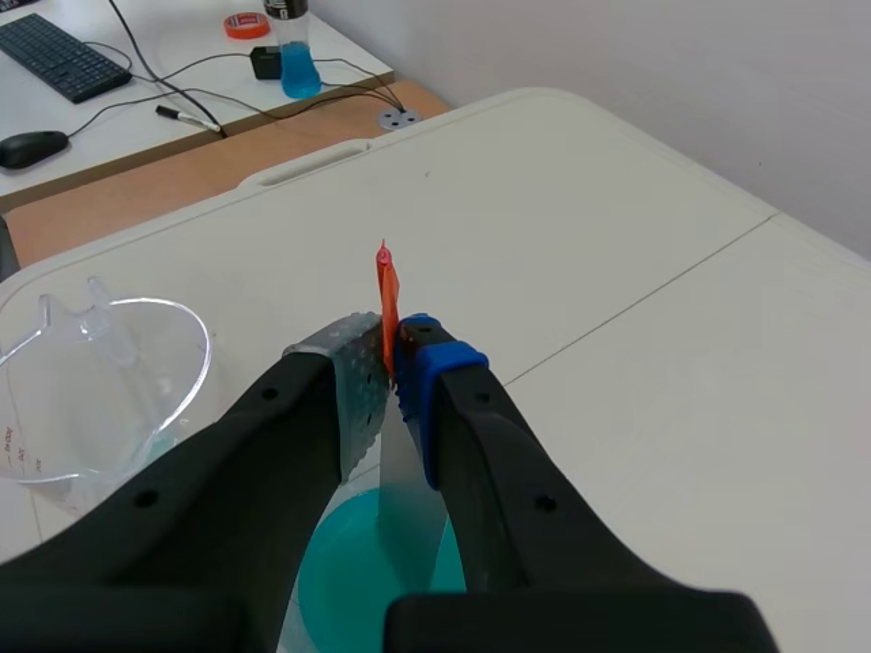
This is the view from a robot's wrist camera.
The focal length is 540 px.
[request] Moving the handle at (336, 153) and the blue solution at (301, 80) only sideways so that one eclipses the other as seen from the camera, which gets eclipsed, the blue solution at (301, 80) or the handle at (336, 153)?
[reply] the blue solution
[request] Stretching a string straight from the camera to each, which of the handle at (336, 153) or the blue solution at (301, 80) needs more string?
[reply] the blue solution
